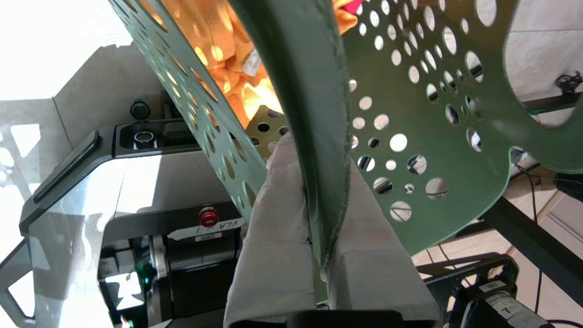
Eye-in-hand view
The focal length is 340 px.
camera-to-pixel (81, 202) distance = 38.5 cm
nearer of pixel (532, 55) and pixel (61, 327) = pixel (61, 327)
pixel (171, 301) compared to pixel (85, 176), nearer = pixel (85, 176)
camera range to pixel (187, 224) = 46.6 cm
